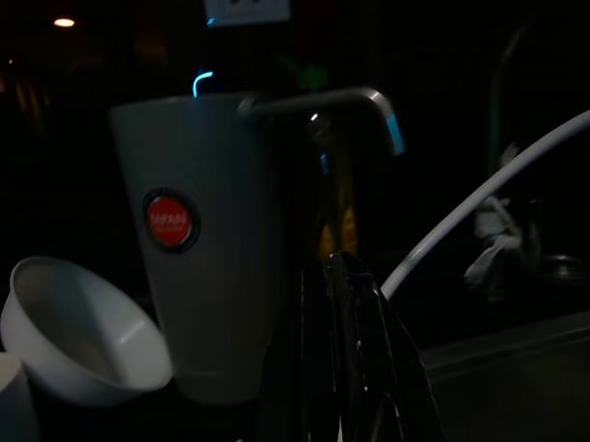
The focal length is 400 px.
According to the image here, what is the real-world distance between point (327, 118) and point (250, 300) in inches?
6.49

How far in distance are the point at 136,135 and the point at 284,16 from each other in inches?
8.14

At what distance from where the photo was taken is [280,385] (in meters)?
0.069

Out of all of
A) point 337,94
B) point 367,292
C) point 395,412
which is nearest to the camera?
point 395,412

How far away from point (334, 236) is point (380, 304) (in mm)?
276

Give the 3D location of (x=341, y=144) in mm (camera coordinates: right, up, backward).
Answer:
(40, 66, -343)

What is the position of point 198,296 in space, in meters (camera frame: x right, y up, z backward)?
(-0.071, -0.055, -0.295)

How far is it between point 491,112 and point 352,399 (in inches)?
15.92

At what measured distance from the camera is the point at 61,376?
0.270 metres

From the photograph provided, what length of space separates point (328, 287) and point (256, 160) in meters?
0.210

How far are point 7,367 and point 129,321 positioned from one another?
5.42 inches

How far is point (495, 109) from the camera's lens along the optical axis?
0.394m

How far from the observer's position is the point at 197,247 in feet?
0.925

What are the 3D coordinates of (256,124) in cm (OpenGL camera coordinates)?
(-2.7, 6.7, -27.5)

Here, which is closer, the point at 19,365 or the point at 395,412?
the point at 395,412

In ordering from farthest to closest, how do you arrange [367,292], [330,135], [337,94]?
[330,135]
[337,94]
[367,292]

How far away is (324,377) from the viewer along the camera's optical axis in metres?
0.067

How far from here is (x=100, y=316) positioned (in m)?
0.382

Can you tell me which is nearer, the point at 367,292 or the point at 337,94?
the point at 367,292

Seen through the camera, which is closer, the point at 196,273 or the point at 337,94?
the point at 337,94

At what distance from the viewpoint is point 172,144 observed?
26.5 cm

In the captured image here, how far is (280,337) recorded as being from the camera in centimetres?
7.8

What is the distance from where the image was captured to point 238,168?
0.279 metres
